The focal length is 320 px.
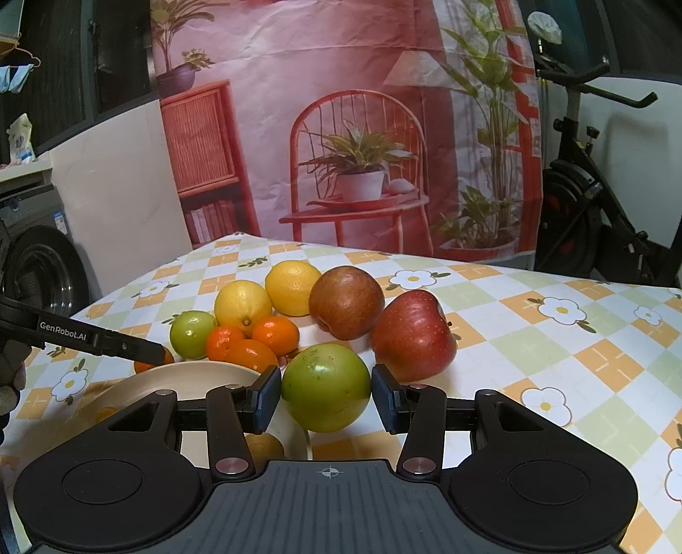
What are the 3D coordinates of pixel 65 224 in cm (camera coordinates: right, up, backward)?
(-112.1, 31.6, -100.0)

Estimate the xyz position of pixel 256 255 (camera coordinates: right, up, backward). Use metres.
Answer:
(-0.120, 0.074, -0.535)

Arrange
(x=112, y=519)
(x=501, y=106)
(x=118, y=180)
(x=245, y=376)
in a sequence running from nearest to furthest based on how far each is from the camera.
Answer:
1. (x=112, y=519)
2. (x=245, y=376)
3. (x=501, y=106)
4. (x=118, y=180)

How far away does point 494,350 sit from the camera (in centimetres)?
23.5

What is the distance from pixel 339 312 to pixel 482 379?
12.6cm

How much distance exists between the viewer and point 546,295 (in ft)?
0.964

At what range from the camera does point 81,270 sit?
1.028 meters

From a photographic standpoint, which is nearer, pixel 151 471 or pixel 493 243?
pixel 151 471

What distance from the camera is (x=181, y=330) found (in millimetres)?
265

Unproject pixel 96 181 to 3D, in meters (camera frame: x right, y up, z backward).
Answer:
(-0.934, 0.476, -0.982)

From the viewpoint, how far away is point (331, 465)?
0.195 ft

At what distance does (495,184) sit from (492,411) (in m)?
1.097

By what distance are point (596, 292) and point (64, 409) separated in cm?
60.2

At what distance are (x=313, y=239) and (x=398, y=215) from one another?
273 mm

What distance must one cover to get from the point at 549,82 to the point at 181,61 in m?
1.312

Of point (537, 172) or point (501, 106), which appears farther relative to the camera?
point (537, 172)

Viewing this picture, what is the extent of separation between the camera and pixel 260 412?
10.1cm

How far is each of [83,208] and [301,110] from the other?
994 millimetres

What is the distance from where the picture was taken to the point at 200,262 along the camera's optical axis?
0.551 m

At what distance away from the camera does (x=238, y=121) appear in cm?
74.9

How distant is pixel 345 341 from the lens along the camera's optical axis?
11.12 inches

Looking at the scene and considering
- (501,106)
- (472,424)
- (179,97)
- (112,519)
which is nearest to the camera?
(112,519)

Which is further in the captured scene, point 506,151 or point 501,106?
point 506,151
